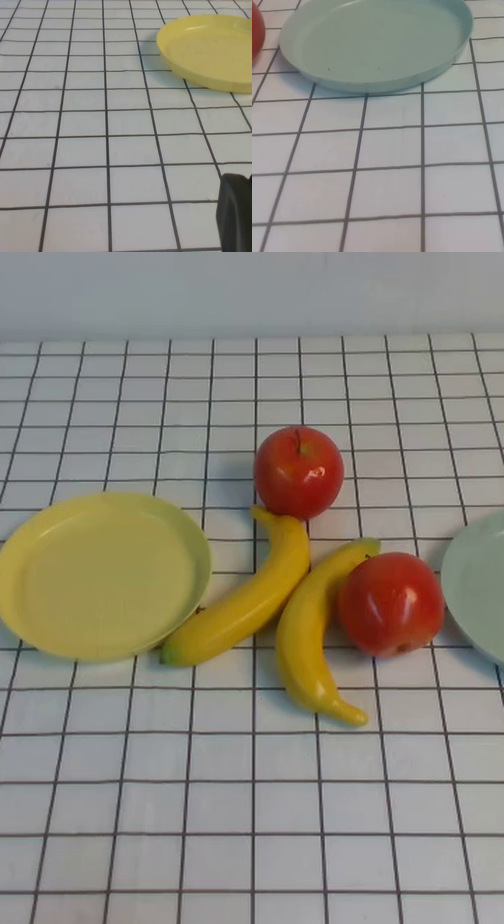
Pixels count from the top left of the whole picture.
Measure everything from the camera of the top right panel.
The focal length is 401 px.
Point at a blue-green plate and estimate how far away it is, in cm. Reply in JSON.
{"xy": [375, 33], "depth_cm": 43.1}
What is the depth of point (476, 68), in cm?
38.5
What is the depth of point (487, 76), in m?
0.38
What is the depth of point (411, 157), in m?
0.31
